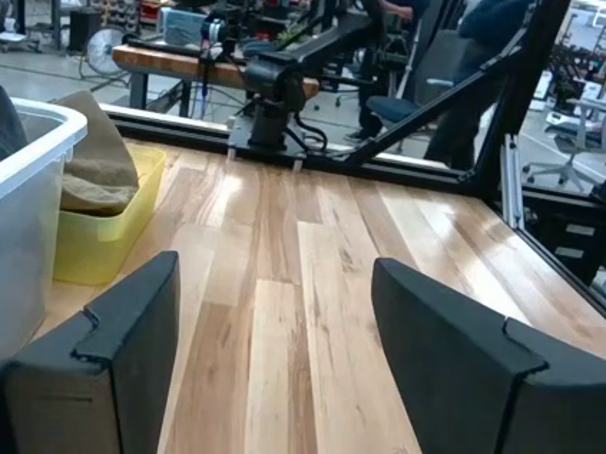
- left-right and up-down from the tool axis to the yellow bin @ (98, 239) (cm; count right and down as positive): (-14.2, 10.9)
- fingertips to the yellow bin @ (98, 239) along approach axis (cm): 26.0
